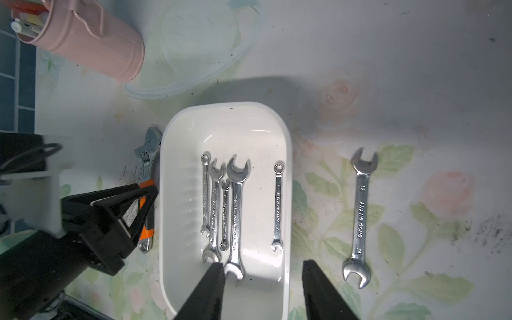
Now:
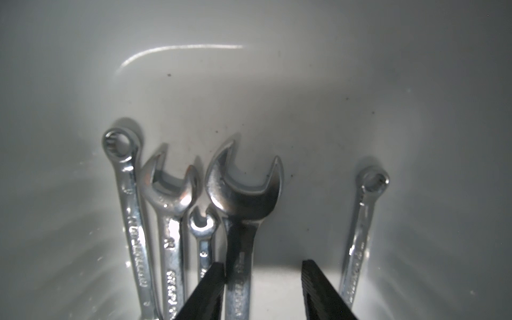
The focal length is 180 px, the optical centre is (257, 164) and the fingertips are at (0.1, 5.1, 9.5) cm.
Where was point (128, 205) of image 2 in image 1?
[204, 177]
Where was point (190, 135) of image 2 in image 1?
[223, 155]
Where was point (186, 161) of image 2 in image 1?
[221, 163]
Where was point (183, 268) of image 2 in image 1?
[218, 201]
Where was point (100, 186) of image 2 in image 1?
[198, 171]
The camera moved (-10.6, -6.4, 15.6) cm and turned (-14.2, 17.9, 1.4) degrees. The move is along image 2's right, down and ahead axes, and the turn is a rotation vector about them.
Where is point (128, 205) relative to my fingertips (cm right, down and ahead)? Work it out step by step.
Same point in image 1: (204, 177)
Lens distortion: small
With the camera's turn undone = (204, 177) rotated by (14.2, -17.9, -1.4) degrees = (132, 132)
Disparity in y = 132 - 205 = -73 px
Pixels from centre = 132 - 164 = -32 px
Depth = (focal length * move down - pixels from centre * move ahead) / disparity = (180 * (-6.4) - (-32) * 15.6) / (-73) = (-1152 - (-499.2)) / (-73) = -652.8 / (-73) = 8.9 cm
Right of the camera = (x - centre x) * depth / focal length = (128 - 257) * 8.9 / 180 = -6.4 cm
Down from the camera = (y - centre y) * depth / focal length = (205 - 164) * 8.9 / 180 = 2.0 cm
From the fingertips = (right, down, depth) - fingertips = (-6.4, 2.0, 8.9) - (0.1, 5.1, 9.5) = (-6.5, -3.1, -0.6) cm
Between the fingers? no
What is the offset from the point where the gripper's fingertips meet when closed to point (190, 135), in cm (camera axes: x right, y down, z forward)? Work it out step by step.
Same point in image 1: (223, 155)
Lens distortion: small
With the camera's turn undone = (223, 155) rotated by (14.2, -17.9, -1.4) degrees = (154, 106)
Disparity in x = 154 - 190 = -36 px
Pixels from centre = 154 - 257 = -103 px
Depth = (focal length * move right - pixels from centre * move ahead) / disparity = (180 * (-10.6) - (-103) * 15.6) / (-36) = (-1908 - (-1606.8)) / (-36) = -301.2 / (-36) = 8.4 cm
Right of the camera = (x - centre x) * depth / focal length = (190 - 257) * 8.4 / 180 = -3.1 cm
Down from the camera = (y - centre y) * depth / focal length = (135 - 164) * 8.4 / 180 = -1.4 cm
From the fingertips = (right, down, depth) - fingertips = (-3.1, -1.4, 8.4) - (0.1, 5.1, 9.5) = (-3.2, -6.5, -1.1) cm
Between the fingers? no
